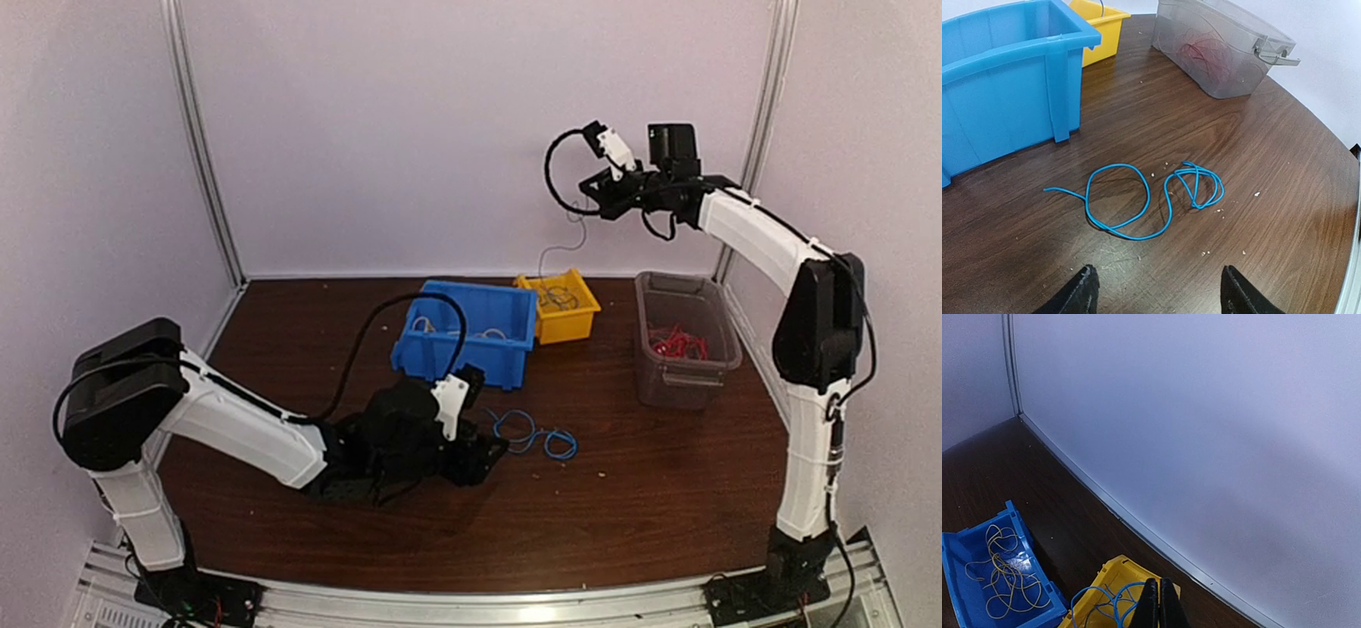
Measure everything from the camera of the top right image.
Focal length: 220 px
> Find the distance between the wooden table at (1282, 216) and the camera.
The wooden table at (1282, 216) sits about 9 inches away.
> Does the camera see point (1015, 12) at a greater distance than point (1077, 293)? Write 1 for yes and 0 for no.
1
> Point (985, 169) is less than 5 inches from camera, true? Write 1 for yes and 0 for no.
0
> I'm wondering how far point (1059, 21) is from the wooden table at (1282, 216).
My estimate is 13 inches.
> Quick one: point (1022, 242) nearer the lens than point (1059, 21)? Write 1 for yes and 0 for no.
1
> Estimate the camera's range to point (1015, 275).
About 5 inches from the camera.
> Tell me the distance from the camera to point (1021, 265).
Roughly 5 inches from the viewpoint.
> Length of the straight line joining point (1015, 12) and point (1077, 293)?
Straight line: 11 inches.
